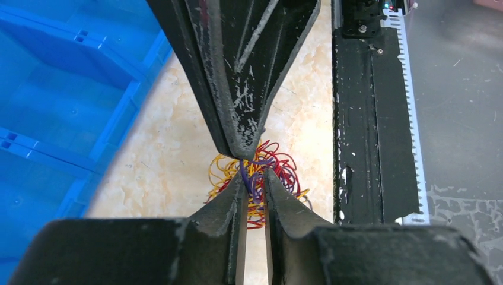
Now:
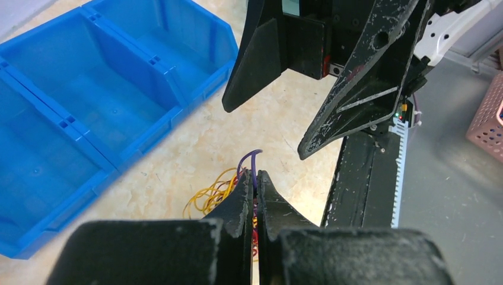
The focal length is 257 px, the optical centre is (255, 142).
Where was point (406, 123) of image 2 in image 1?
[399, 11]
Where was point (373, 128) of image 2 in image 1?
[363, 30]
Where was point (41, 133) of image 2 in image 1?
[6, 162]
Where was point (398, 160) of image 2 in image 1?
[400, 56]
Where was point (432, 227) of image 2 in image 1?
[457, 116]
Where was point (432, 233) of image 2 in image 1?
[457, 124]
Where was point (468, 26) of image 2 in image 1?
out of view
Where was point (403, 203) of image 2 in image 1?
[418, 102]
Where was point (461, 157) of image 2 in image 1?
[473, 28]
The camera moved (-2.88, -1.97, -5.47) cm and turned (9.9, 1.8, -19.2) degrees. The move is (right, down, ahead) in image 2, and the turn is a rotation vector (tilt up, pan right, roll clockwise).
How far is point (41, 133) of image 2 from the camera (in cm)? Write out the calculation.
Match in image 1: (6, 162)
Lens distortion: small
With the camera's turn undone = (6, 162) rotated by (-9.9, -1.8, 19.2) degrees = (-10, 120)
Disparity in x = -10 - 41 = -51 px
Pixels from centre = -10 - 255 = -265 px
Depth = (focal length · move right - pixels from centre · move ahead) / disparity = (257 · (-2.88) - (-265) · (-5.47)) / (-51) = (-740.16 - 1449.55) / (-51) = -2189.71 / (-51) = 42.9 cm
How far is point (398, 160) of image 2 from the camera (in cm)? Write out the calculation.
Match in image 1: (400, 56)
Lens distortion: small
With the camera's turn undone = (400, 56) rotated by (-9.9, -1.8, 19.2) degrees = (398, 151)
Disparity in y = 151 - 160 = -9 px, too small to triangulate
Estimated depth ≈ 52.3 cm
